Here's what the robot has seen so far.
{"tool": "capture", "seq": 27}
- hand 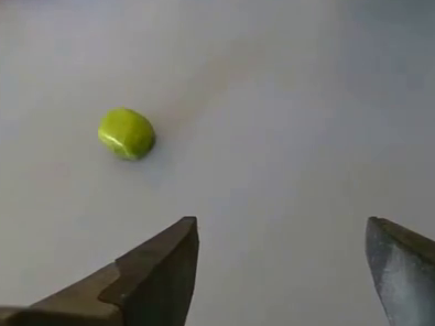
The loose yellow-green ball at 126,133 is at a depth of 34.3 cm.
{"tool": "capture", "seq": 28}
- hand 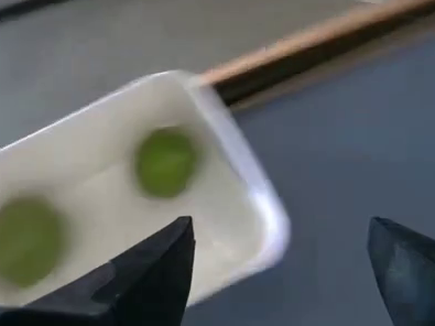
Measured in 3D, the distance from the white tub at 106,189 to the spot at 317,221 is 17.1 cm.
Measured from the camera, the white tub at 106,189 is 29.4 cm away.
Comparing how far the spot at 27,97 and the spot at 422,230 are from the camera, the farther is the spot at 27,97.
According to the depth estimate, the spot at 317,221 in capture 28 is 27.9 cm from the camera.
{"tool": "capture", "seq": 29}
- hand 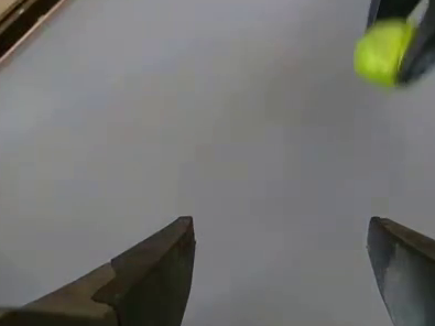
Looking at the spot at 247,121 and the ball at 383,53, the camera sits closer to the ball at 383,53.
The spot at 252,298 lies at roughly 26.2 cm from the camera.
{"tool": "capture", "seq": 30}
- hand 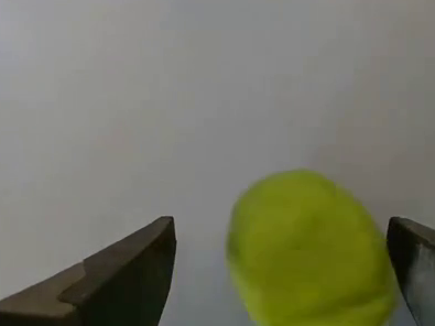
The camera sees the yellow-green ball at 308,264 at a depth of 9.4 cm.
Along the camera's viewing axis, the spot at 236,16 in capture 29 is 40.8 cm out.
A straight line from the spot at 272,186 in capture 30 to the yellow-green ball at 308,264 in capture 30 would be 2.5 cm long.
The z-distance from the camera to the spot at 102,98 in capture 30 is 17.9 cm.
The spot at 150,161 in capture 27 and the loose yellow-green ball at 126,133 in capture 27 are 3.8 cm apart.
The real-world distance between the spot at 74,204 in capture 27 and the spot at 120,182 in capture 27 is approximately 5.0 cm.
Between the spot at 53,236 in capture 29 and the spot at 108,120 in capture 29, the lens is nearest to the spot at 53,236 in capture 29.
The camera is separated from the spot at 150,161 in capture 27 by 36.3 cm.
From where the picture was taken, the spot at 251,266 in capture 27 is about 28.7 cm away.
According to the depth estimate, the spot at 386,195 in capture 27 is 28.6 cm from the camera.
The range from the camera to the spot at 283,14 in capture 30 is 17.2 cm.
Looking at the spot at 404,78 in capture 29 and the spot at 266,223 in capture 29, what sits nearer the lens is the spot at 404,78 in capture 29.
